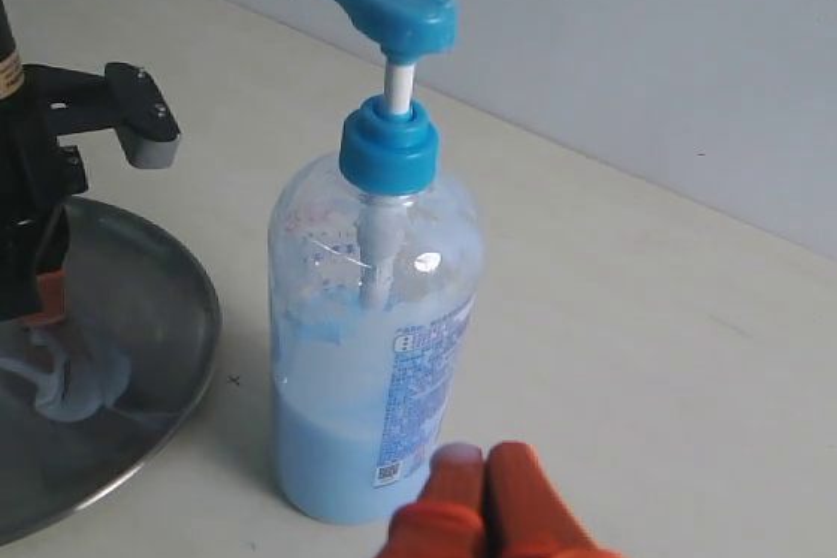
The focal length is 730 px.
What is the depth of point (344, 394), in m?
0.30
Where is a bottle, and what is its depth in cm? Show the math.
Position in the image: (375, 310)
Edges: (268, 245), (482, 245)
Size in the image = 482 - 268 = 214 px
Physical size ≈ 8.2 cm
Distance = focal length × physical size / size in the image = 730 × 8.2 / 214 = 28.0 cm
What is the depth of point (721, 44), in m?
0.55
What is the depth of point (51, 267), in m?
0.32
